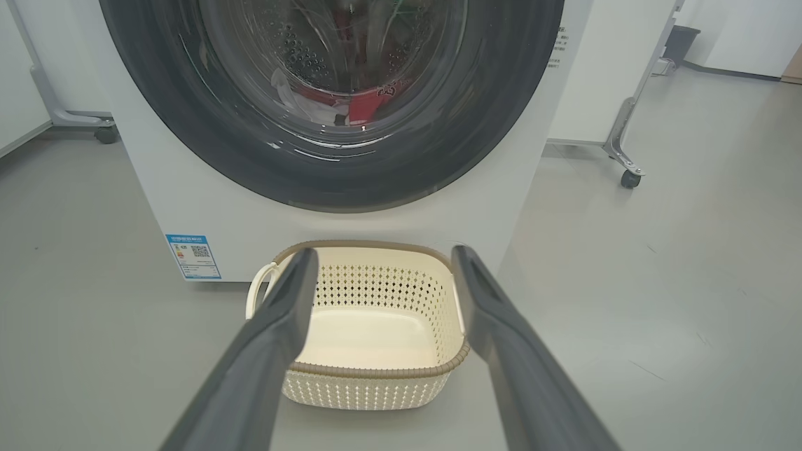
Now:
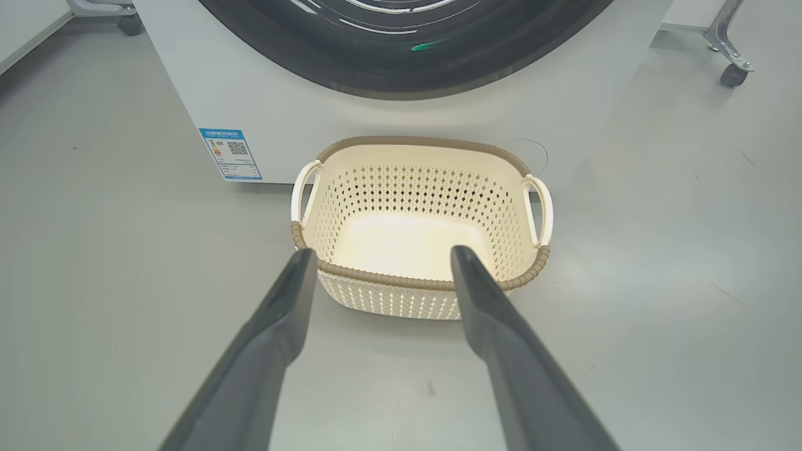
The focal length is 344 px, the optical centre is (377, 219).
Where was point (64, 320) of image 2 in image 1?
[1, 427]
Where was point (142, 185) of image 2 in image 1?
[100, 286]
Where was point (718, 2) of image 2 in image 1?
[608, 123]
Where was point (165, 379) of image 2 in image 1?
out of view
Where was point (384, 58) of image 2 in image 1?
[330, 181]
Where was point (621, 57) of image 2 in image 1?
[517, 178]
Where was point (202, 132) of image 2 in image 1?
[168, 237]
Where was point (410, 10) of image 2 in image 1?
[354, 145]
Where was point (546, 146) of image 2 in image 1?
[472, 246]
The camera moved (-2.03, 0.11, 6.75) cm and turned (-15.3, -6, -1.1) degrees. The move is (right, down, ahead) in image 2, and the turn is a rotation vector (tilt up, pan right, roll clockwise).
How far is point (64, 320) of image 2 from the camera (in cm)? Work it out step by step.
In image 1: (1, 427)
Lens distortion: too large to triangulate
Estimated depth ≈ 46.2 cm
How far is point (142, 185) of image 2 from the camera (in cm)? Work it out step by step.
In image 1: (100, 286)
Lens distortion: too large to triangulate
Estimated depth ≈ 61.8 cm
